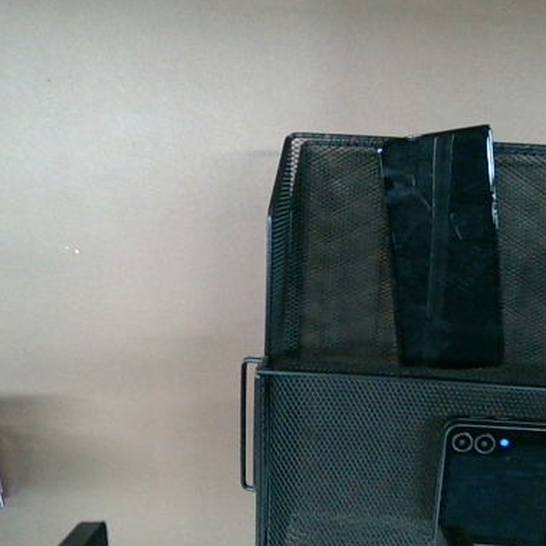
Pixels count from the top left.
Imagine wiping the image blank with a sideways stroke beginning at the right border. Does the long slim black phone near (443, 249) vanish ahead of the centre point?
Yes

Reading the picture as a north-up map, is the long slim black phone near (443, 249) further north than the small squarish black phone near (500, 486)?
Yes

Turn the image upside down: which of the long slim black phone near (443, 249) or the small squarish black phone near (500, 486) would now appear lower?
The long slim black phone

